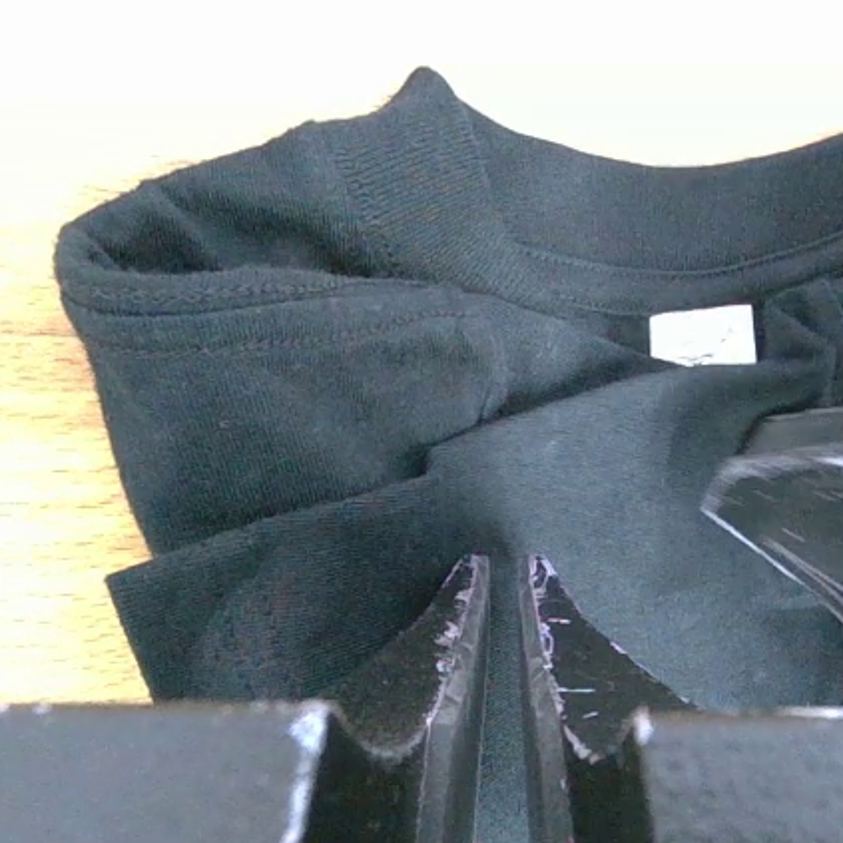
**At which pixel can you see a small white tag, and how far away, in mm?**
(702, 335), 178 mm

